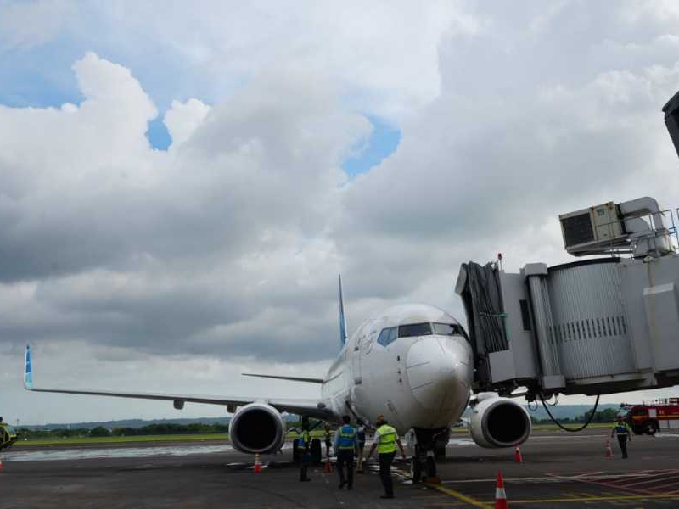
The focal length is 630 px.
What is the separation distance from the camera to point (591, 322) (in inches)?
454

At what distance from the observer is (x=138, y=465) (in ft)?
75.0

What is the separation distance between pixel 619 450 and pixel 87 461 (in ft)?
70.8

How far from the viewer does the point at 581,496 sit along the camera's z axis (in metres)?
10.7

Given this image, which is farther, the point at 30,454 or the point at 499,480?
the point at 30,454

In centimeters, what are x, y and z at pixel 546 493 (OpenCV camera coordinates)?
(370, 428, 1127)

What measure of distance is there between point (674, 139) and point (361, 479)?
1012cm

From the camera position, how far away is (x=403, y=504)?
1008 cm

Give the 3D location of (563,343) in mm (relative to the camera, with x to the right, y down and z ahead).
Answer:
(4194, 1665, 11800)

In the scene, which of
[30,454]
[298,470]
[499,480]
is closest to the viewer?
[499,480]

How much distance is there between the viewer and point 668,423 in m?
37.4

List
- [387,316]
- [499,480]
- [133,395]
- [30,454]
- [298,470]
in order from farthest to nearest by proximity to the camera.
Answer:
[30,454] → [133,395] → [298,470] → [387,316] → [499,480]

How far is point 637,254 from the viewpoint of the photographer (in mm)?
12189

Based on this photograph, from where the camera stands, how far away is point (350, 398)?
17474 millimetres

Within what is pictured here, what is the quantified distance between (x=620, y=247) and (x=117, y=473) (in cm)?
1540

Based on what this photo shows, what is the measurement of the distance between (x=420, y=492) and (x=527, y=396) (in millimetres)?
2868

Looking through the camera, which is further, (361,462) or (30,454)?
(30,454)

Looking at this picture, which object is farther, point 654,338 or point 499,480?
point 654,338

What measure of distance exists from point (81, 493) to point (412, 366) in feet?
25.2

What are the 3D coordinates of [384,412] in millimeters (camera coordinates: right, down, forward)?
(1001, 3562, 14093)

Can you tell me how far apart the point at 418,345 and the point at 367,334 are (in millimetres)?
3293

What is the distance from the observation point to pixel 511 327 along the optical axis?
11.9 meters

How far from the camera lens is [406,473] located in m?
16.0
